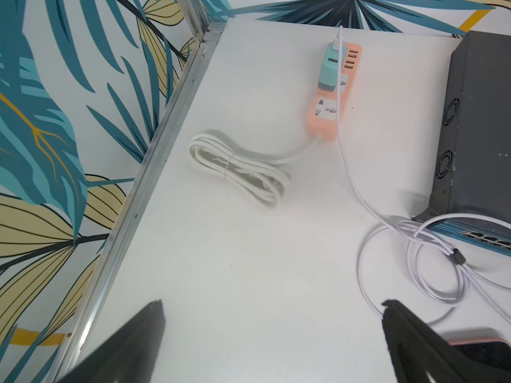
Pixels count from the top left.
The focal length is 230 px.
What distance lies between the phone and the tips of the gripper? 0.298 m
